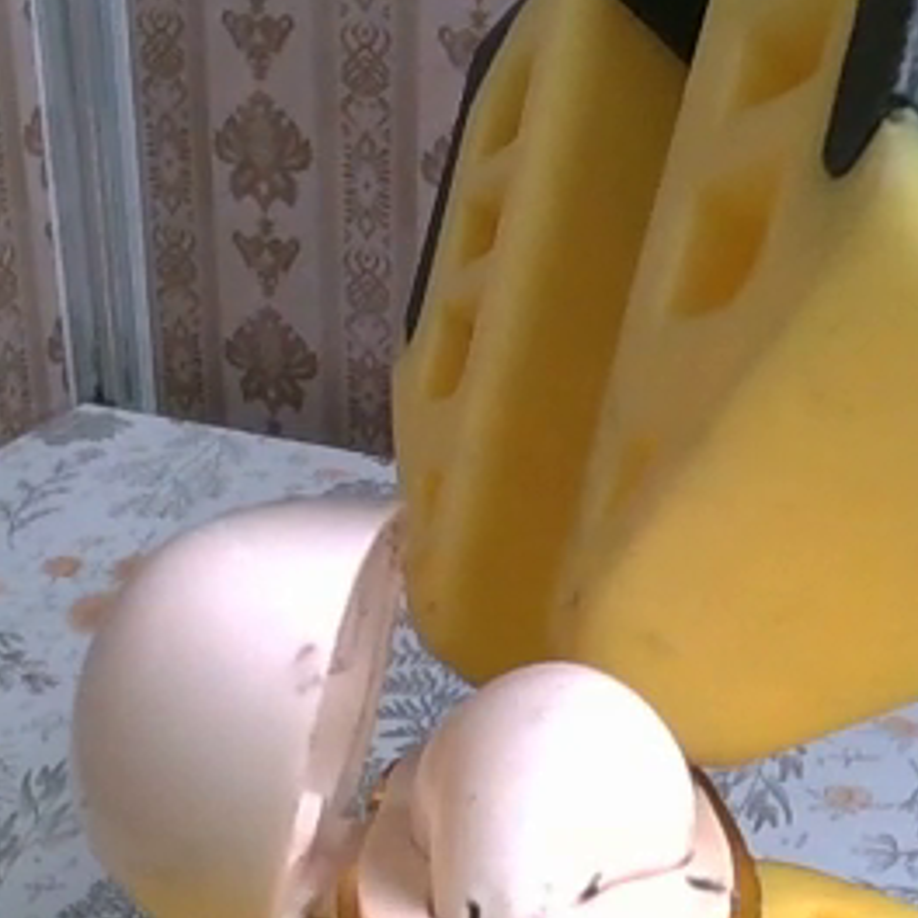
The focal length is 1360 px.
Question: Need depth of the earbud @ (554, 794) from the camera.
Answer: 6.6 centimeters

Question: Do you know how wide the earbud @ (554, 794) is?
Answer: 1.4 centimeters

